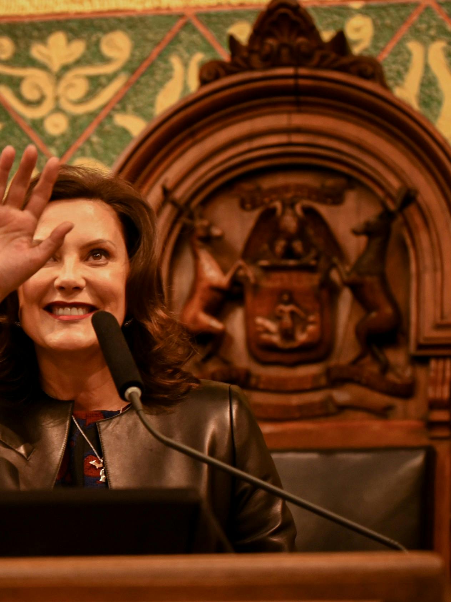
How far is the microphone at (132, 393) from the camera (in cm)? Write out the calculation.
Edge pixels: (96, 314), (395, 550)
Actual span parallel to the image plane ≈ 41.4 cm
Apparent span = √((395 - 96)² + (550 - 314)²) = 381 px
Focal length ≈ 2380 px
Distance from the camera = focal length × actual span / apparent span = 2380 × 41.4 / 381 = 258.6 cm
